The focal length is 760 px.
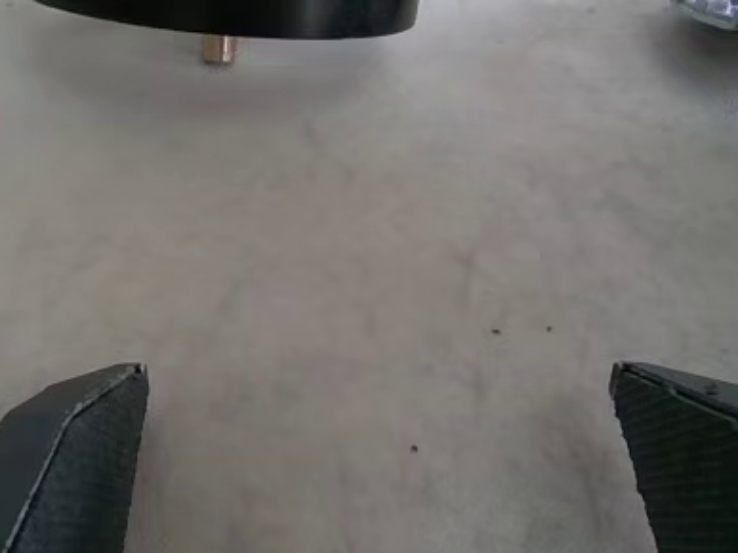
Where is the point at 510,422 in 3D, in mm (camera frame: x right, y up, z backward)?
(20, -21, -106)

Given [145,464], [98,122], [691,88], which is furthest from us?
[691,88]

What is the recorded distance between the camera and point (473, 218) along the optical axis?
142 millimetres

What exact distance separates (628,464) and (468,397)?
0.023 meters

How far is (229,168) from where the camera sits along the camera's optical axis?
0.144 m

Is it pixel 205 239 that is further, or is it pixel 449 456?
pixel 205 239

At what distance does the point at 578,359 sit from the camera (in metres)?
0.117

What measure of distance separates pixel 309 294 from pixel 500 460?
4.0cm

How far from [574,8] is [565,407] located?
0.150 meters

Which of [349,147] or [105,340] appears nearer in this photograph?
[105,340]

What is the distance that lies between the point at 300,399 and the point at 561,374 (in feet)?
0.129

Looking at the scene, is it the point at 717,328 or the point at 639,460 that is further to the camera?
the point at 717,328

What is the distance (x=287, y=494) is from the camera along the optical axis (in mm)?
93

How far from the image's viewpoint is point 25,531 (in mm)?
59

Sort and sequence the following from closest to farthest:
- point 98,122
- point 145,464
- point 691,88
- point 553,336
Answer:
point 145,464
point 553,336
point 98,122
point 691,88

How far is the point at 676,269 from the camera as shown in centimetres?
13.7

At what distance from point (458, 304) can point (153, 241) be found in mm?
52

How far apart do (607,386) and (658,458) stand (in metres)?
0.022

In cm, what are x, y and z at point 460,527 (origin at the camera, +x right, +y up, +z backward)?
(1.1, -3.1, -9.3)

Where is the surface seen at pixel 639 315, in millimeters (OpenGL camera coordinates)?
(44, -7, -127)

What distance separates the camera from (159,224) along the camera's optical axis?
0.129m

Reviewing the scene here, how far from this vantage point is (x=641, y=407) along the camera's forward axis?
98 millimetres

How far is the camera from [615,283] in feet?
0.433
